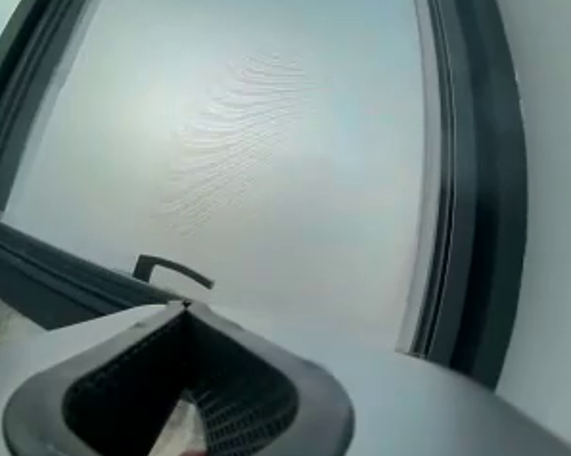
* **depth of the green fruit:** not in this picture
* **measured depth of pixel 345,175:** 44.7 centimeters
* **the handle camera depth:** 39.4 centimeters
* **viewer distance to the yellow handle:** yellow handle not visible
* **camera depth of pixel 455,184:** 36.6 centimeters
